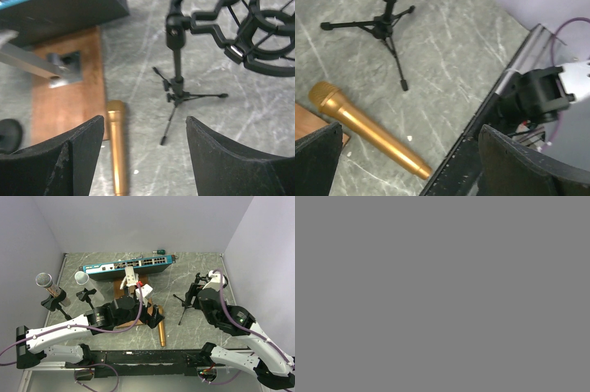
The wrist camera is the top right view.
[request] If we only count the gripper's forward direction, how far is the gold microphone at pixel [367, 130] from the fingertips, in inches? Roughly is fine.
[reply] 5 in
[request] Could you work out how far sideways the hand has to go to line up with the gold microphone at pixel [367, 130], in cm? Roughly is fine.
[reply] left by 8 cm
